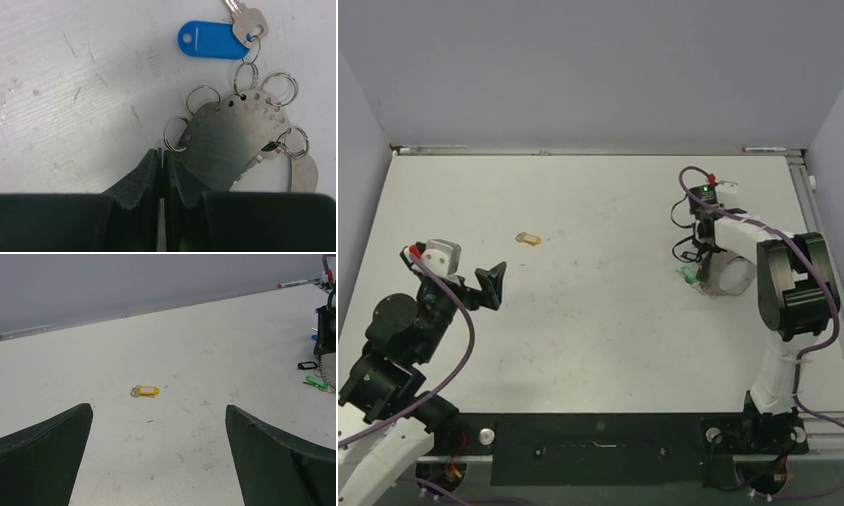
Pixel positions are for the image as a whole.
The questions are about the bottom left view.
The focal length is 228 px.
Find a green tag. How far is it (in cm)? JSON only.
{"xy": [315, 381], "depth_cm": 51.5}
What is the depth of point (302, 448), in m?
0.078
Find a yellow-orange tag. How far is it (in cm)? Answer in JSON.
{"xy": [147, 390], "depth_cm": 50.0}
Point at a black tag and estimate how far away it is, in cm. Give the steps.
Location: (307, 364)
Endpoints: (297, 365), (318, 365)
Size in the image = 318 - 297 = 21 px
Physical size ~ 5.1 cm
Depth = focal length * physical size / size in the image = 228 * 5.1 / 21 = 55.4 cm
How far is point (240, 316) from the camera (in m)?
0.678
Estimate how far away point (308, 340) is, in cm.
61.3
